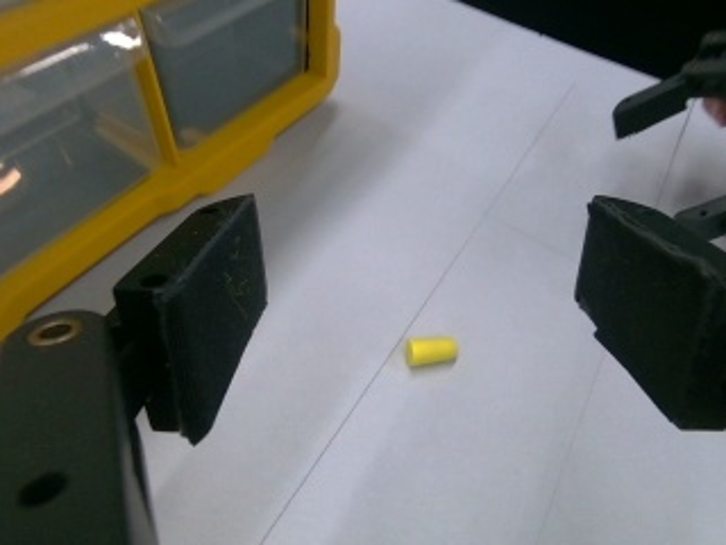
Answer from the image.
In this image, the depth of the spot at column 520, row 32 is roughly 45.5 cm.
Going straight from the spot at column 634, row 194 to the spot at column 538, row 107 covers 10.4 cm.
Measured point to point, the spot at column 556, row 380 and the plug at column 432, row 350 are 6.6 cm apart.
distance from the spot at column 339, row 389 to the spot at column 520, row 32 is roughly 39.5 cm
The distance from the camera to the spot at column 620, row 414 is 23.1 cm.
